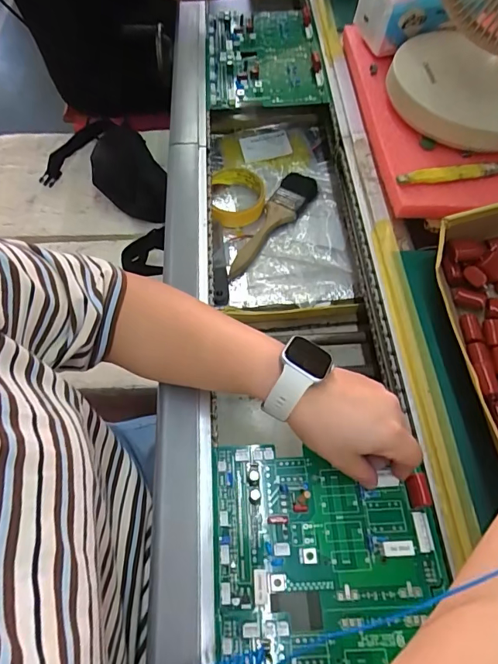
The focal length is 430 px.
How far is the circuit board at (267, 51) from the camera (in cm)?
66.5
